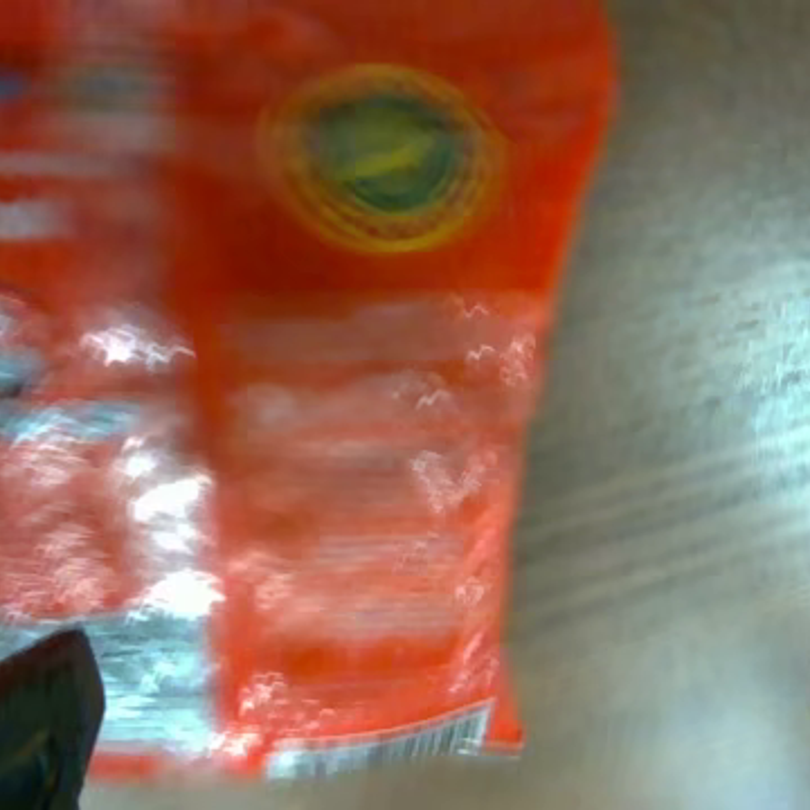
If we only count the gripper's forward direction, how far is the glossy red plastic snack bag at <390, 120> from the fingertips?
0.049 m

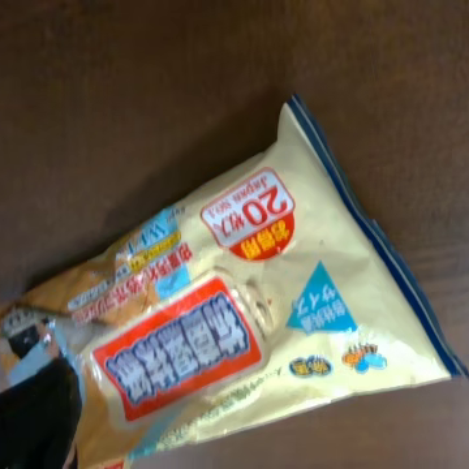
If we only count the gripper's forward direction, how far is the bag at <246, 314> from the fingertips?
0.084 m

